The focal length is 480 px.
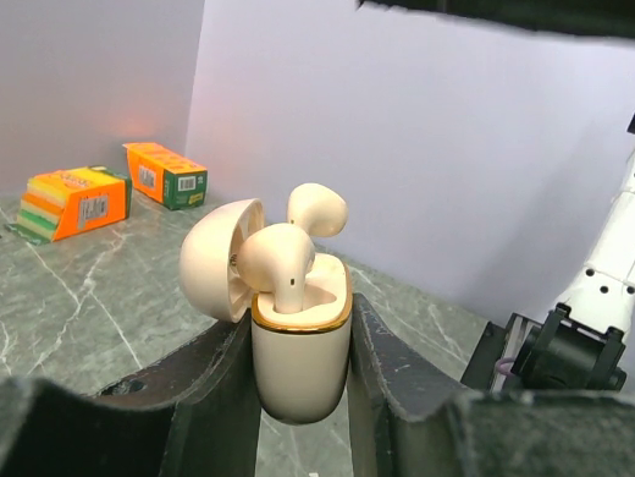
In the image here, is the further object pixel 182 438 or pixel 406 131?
pixel 406 131

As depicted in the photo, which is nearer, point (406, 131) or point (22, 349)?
point (22, 349)

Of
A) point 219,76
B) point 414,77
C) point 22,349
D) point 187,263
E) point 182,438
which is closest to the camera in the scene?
point 182,438

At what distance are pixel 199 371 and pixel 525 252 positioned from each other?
2.399 feet

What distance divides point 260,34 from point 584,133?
1.829 feet

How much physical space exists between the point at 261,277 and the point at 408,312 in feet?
2.021

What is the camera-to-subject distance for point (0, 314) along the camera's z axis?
1.627ft

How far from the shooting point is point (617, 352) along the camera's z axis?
1.320 feet

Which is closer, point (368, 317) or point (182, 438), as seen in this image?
point (182, 438)

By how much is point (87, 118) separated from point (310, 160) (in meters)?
0.383

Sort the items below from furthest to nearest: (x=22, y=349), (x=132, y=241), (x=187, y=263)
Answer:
(x=132, y=241)
(x=22, y=349)
(x=187, y=263)

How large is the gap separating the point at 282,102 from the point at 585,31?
2.602 ft

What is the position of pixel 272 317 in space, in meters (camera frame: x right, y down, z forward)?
(-0.009, 0.017, 0.101)

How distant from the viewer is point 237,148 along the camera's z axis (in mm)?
940

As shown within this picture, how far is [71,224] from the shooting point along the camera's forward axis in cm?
66.4

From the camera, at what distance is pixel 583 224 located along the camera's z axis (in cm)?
68.2

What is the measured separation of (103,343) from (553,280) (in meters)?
0.627

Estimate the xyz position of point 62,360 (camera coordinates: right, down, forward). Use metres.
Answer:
(-0.244, 0.116, 0.458)

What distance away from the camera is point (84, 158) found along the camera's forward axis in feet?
2.736

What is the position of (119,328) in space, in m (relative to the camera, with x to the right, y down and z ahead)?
(-0.215, 0.097, 0.519)

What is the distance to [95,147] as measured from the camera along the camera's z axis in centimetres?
84.3

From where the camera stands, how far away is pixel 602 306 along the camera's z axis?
16.37 inches

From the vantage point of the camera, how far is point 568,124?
660mm
